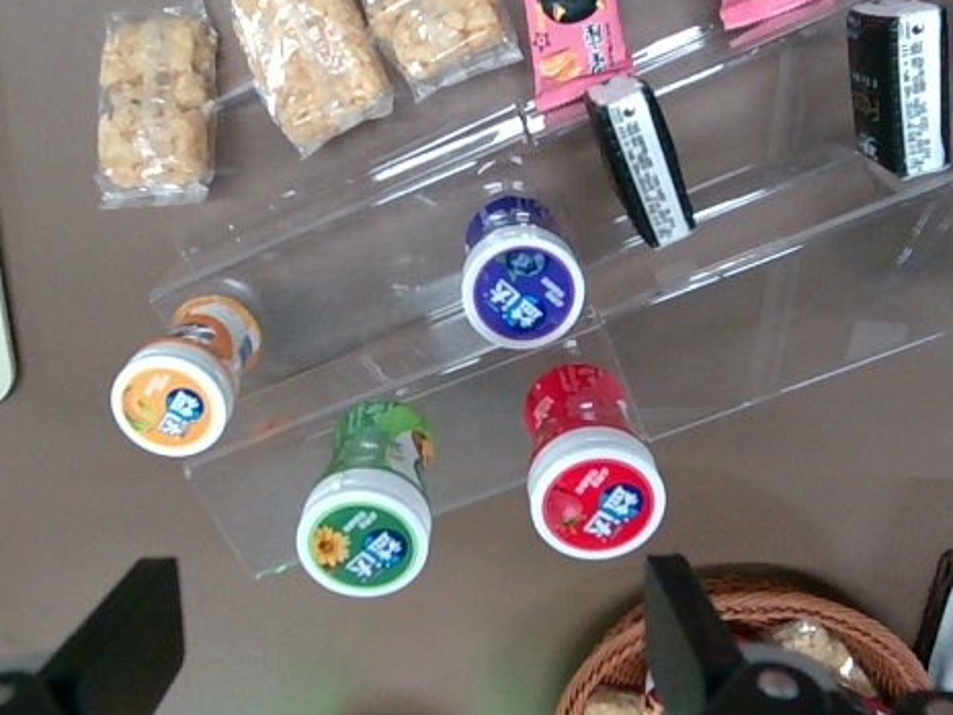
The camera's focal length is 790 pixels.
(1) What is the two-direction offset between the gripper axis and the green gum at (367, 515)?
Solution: You'd move 3.3 centimetres left and 5.9 centimetres down.
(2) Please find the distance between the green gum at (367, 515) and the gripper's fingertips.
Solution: Close to 17.5 centimetres.
